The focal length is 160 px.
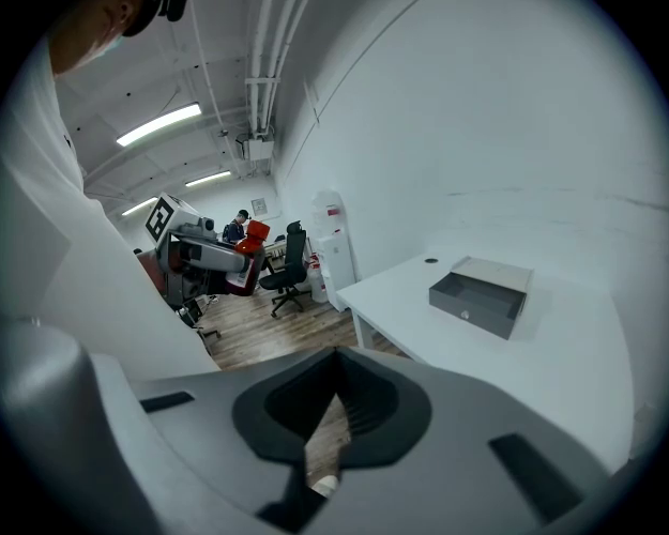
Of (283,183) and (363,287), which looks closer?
(363,287)

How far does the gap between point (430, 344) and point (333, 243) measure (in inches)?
50.04

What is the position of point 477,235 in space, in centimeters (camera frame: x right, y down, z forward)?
(58.4, -13.0, 52.5)

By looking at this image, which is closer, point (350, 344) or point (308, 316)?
point (350, 344)

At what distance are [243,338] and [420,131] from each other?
7.087 feet

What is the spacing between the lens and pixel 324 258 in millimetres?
1528

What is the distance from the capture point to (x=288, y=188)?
9.551ft

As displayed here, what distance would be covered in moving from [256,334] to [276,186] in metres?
3.82

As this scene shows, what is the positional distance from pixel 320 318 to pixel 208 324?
1.68 meters

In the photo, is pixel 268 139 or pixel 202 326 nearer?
pixel 202 326

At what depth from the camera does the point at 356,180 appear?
1.12 meters

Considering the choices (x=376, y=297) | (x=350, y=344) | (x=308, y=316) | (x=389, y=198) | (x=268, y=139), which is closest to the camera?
(x=376, y=297)

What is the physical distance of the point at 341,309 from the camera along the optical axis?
5.516 ft

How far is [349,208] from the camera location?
52.34 inches

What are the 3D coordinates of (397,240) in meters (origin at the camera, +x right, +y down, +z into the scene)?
(0.393, -0.171, 0.962)

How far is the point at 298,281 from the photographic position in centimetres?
189.2

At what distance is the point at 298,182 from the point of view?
7.586 ft

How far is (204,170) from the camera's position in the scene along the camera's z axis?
2.81m

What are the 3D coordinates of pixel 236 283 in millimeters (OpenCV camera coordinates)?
(-134, 21, 202)

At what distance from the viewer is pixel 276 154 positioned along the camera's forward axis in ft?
9.65

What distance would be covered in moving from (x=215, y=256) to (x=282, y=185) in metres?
3.78

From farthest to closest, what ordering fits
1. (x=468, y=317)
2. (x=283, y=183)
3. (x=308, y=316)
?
1. (x=283, y=183)
2. (x=308, y=316)
3. (x=468, y=317)

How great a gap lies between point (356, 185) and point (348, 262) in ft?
2.36
